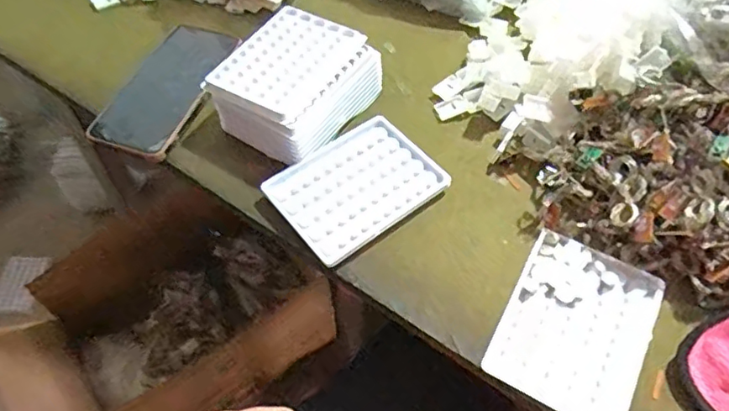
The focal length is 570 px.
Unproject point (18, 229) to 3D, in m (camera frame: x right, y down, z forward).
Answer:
(-0.836, 0.059, 1.378)

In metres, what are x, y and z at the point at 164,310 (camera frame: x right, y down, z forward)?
(-0.369, 0.193, 1.059)

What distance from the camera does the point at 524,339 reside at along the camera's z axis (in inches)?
16.00

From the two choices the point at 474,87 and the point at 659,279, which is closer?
the point at 659,279

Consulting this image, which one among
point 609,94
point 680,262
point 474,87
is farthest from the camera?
point 474,87

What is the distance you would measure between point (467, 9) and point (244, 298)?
2.324 ft

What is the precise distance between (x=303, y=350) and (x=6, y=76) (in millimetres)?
993

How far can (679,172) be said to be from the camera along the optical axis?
1.408 ft

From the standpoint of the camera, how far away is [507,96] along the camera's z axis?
1.667 feet

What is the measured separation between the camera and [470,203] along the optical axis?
18.59 inches

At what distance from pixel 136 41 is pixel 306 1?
0.806 ft

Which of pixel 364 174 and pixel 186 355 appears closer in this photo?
pixel 364 174

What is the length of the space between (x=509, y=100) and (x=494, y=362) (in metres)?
0.236

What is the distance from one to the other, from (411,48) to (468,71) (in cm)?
7.3

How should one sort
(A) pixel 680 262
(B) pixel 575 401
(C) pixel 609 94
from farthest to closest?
(C) pixel 609 94, (A) pixel 680 262, (B) pixel 575 401

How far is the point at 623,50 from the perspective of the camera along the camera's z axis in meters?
0.463

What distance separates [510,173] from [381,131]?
0.116 meters

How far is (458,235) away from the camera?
45.5 centimetres

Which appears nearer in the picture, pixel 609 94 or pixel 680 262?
pixel 680 262

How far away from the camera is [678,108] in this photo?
435 mm

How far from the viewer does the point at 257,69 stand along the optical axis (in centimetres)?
48.3

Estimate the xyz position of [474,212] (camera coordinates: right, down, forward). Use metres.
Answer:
(0.089, 0.005, 0.467)

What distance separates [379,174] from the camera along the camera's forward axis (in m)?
0.480
